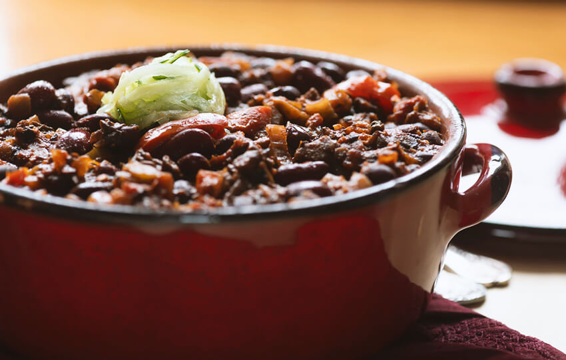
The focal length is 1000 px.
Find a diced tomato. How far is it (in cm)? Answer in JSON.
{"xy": [371, 90], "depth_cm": 35.3}
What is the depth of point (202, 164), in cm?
29.5
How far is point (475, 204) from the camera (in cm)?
30.3
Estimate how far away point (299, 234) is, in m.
0.261
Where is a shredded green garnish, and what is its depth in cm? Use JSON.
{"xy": [164, 91], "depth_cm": 32.5}
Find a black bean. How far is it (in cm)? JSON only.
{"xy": [301, 172], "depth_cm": 29.2}
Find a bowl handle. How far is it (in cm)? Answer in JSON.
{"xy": [484, 184], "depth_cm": 30.6}
